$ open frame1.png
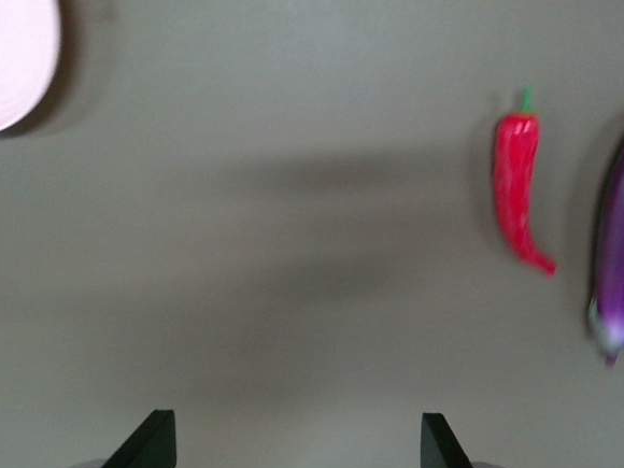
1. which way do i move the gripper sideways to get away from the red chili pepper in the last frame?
left
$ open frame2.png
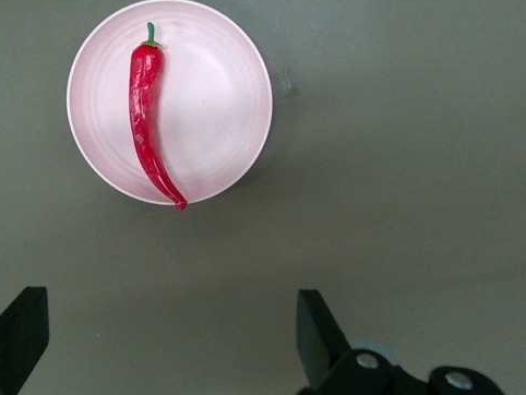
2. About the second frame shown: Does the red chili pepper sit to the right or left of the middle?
left
